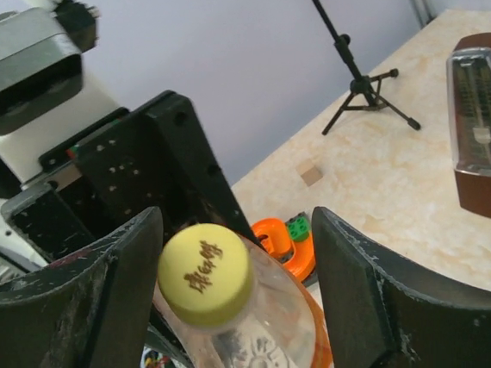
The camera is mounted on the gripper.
Input: would the yellow cap be more than 4 centimeters across
A: No
B: Yes
Output: A: No
